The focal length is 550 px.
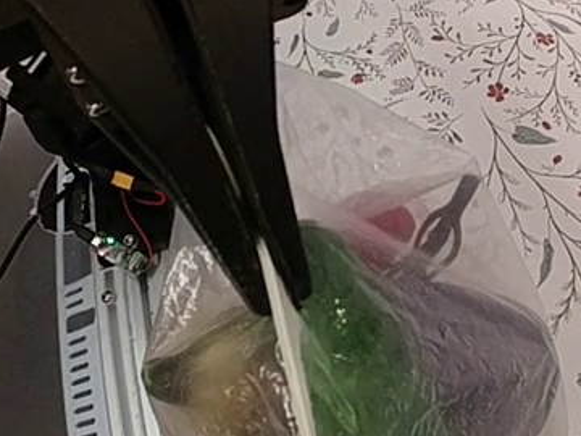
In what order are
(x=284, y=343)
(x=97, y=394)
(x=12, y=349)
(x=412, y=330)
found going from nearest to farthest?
(x=284, y=343) → (x=412, y=330) → (x=97, y=394) → (x=12, y=349)

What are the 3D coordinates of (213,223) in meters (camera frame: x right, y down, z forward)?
(-0.014, 0.001, 0.102)

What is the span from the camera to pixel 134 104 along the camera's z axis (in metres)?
0.093

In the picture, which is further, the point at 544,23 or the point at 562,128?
the point at 544,23

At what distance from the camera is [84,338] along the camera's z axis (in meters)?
0.402

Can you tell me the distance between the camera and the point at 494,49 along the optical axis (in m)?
0.425

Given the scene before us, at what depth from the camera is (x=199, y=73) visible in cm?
10.2

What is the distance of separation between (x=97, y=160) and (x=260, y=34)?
338 millimetres

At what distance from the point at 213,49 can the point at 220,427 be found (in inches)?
3.67

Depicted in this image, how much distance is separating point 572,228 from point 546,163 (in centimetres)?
5.4

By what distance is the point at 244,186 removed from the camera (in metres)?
0.104

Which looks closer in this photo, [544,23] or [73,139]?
[73,139]

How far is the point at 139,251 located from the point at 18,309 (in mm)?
132

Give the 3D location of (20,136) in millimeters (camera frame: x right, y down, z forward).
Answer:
(-297, -90, 551)

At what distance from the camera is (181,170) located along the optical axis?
9.8 centimetres

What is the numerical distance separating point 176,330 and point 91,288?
0.304m

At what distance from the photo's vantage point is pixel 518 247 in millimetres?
340

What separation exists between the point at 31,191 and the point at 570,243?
1.551ft

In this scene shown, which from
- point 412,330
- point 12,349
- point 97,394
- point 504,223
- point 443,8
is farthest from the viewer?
point 443,8

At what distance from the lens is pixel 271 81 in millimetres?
99

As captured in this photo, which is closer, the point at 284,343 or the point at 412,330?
the point at 284,343

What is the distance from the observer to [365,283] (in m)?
0.131

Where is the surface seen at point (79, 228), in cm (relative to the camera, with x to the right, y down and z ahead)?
(-16.9, 0.8, 41.9)
